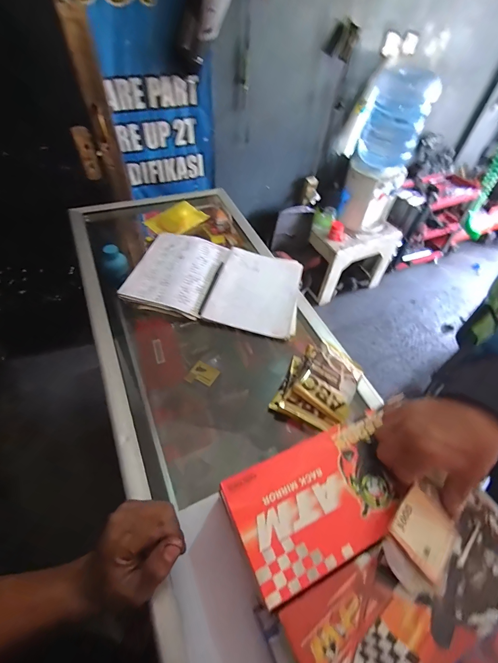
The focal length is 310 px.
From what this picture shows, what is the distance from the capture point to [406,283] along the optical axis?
218.1cm

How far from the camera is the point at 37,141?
99.4cm

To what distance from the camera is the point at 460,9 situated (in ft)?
4.67

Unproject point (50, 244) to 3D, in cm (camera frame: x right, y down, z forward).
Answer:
(-81.6, -35.6, 128.5)

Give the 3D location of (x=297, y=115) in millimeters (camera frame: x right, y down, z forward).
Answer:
(219, -969, 1403)

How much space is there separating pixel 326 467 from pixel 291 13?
1509mm

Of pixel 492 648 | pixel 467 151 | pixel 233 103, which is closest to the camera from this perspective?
pixel 492 648

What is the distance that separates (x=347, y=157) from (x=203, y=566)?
180.2cm

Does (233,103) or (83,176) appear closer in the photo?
(83,176)

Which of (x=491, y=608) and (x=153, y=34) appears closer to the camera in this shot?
(x=491, y=608)

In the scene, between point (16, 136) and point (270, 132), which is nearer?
point (16, 136)

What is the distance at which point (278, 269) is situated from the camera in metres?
0.66

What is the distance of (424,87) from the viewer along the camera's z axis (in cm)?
132.6

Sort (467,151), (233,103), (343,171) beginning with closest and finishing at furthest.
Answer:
(233,103) < (343,171) < (467,151)

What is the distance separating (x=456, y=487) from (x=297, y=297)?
38.9 centimetres

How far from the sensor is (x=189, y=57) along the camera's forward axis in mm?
1033

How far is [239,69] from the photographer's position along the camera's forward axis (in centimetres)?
117.7

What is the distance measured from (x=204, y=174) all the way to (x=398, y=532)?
4.855 ft

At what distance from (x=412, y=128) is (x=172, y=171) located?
1106 mm

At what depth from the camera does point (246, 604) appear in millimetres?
329

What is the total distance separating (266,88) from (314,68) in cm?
22.2

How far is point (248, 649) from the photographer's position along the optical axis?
306mm

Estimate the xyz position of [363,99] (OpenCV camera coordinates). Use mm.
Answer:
(534, -1088, 1463)
